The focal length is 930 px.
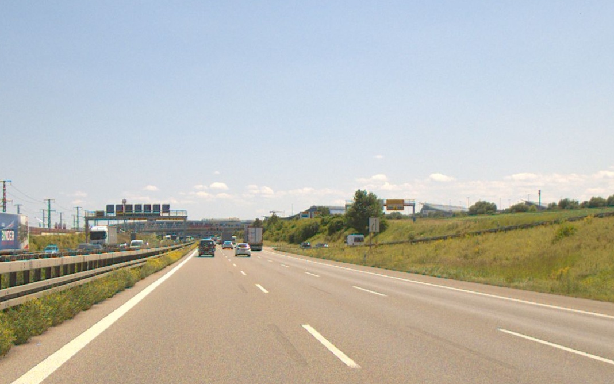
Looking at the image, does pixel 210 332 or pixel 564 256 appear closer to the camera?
pixel 210 332

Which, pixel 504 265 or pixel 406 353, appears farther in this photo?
pixel 504 265

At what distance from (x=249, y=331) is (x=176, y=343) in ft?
7.85

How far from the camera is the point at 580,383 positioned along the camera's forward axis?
35.1ft

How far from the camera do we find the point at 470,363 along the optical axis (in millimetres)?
12239

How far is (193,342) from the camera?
14210mm

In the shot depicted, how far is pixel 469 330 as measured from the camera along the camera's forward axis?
1730cm

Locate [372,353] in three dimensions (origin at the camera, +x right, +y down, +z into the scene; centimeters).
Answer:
(93, 219, 1323)

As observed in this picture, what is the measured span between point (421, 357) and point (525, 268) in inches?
1483

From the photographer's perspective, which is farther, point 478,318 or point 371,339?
point 478,318

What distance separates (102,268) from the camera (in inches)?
1138

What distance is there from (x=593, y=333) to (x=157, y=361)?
900cm

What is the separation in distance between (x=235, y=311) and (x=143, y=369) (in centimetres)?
960

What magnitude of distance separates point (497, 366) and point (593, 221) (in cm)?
5196

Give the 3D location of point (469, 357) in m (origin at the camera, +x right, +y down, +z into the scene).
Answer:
(2.23, 2.19, 12.93)

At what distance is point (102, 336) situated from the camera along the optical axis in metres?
14.9

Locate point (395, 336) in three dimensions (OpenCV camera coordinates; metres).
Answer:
(1.50, 2.33, 15.82)

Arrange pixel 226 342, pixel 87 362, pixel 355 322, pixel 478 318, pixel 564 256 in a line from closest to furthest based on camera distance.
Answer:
1. pixel 87 362
2. pixel 226 342
3. pixel 355 322
4. pixel 478 318
5. pixel 564 256

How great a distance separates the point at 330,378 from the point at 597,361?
425 centimetres

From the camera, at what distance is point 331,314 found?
2020 cm

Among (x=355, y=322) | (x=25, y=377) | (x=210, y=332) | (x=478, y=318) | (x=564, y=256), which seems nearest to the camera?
(x=25, y=377)

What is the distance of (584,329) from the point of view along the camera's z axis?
1802 cm

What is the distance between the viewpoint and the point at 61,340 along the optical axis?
14.3 m
